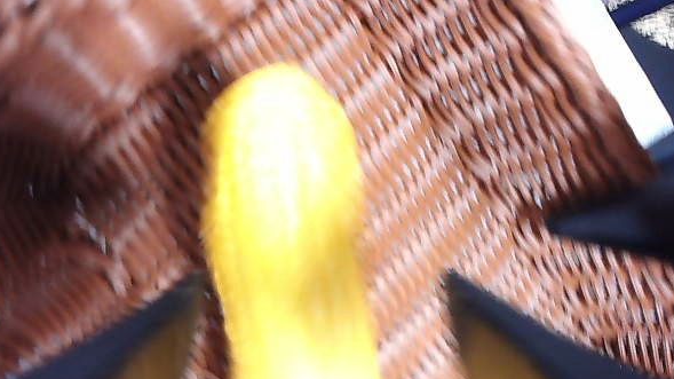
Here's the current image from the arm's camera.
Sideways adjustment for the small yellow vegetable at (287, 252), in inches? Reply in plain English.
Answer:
I need to move sideways to line up with the small yellow vegetable at (287, 252), and the move is 0.5 inches left.
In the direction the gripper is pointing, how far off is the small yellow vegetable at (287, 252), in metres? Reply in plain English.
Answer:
Measured along the approach axis, the fingertips are short of the small yellow vegetable at (287, 252) by 0.045 metres.
